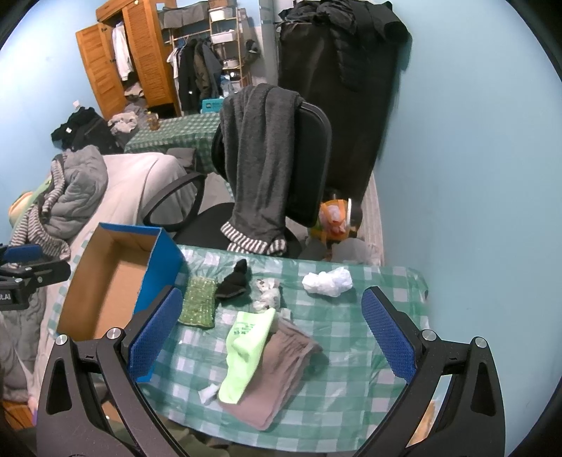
Operator: Find the black sock. Give the pixel, then the depth in cm. If it isn't there, say "not visible".
Robot: x=234, y=280, 39.9 cm
Operator: Locate a brown folded cloth and estimate the distance from the camera (cm). If it isn't there, say "not visible".
Robot: x=285, y=369, 28.9 cm
